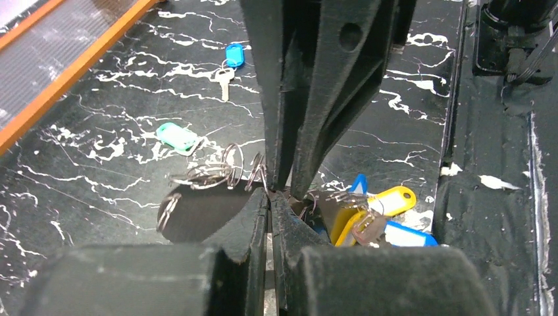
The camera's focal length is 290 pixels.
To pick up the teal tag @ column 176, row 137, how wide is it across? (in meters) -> I'd estimate 0.025 meters.
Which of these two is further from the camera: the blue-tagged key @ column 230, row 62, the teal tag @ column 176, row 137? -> The farther one is the blue-tagged key.
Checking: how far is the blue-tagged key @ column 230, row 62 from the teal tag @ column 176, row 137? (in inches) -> Looks like 4.7 inches.
